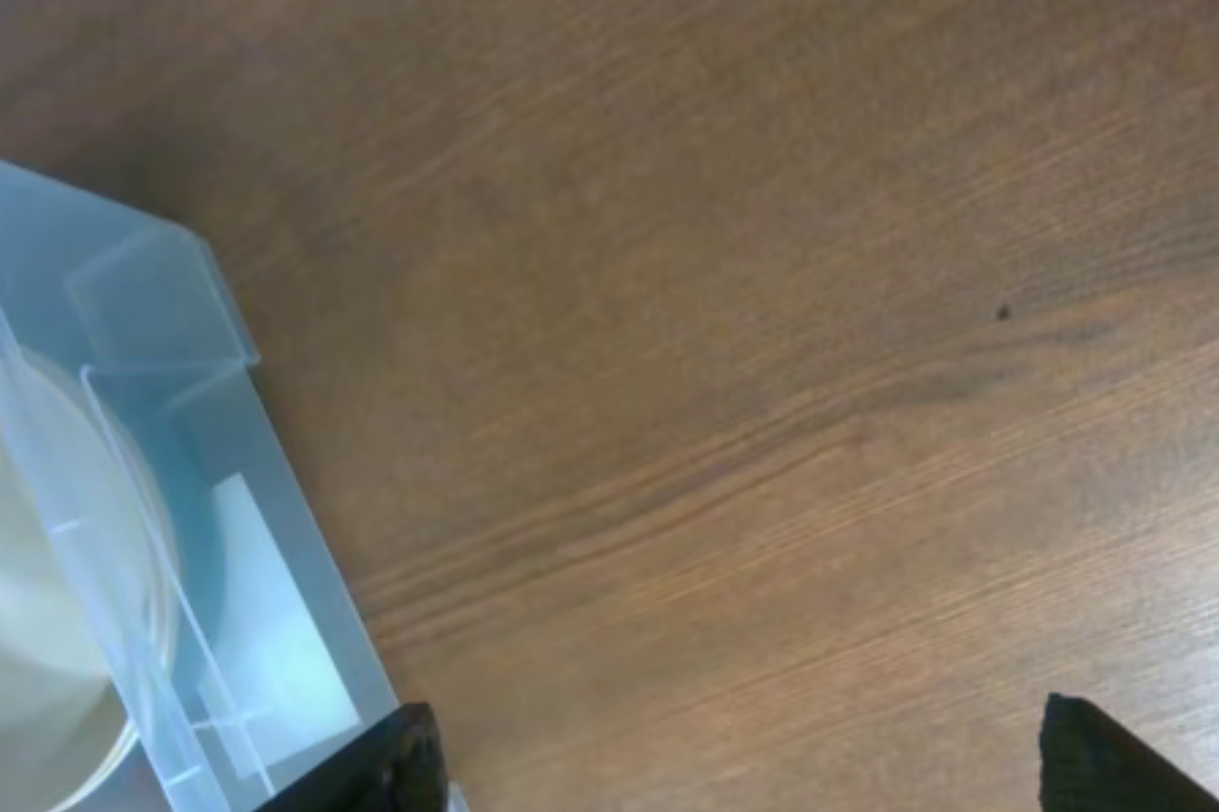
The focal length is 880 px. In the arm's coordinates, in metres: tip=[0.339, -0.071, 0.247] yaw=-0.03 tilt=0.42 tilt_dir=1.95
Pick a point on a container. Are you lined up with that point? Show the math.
Container: at (69, 283)
Where the gripper would land: (839, 492)
Offset right in the picture ≈ -0.261 m
Offset up in the picture ≈ 0.075 m
Picture right, in the arm's axes = (cos(yaw), sin(yaw)) = (cos(-0.03), sin(-0.03)) = (1.000, -0.030)
Picture up, in the arm's axes = (-sin(yaw), cos(yaw)) = (0.030, 1.000)
Move = offset right × picture right + offset up × picture up = -0.261 × (1.000, -0.030) + 0.075 × (0.030, 1.000) = (-0.259, 0.083) m
Target = tip + move = (0.339, -0.071) + (-0.259, 0.083) = (0.080, 0.012) m
Distance to move = √((-0.259)² + 0.083²) = 0.272 m
Lined up (within 0.02 m)? 0.272 ≥ 0.02, so no
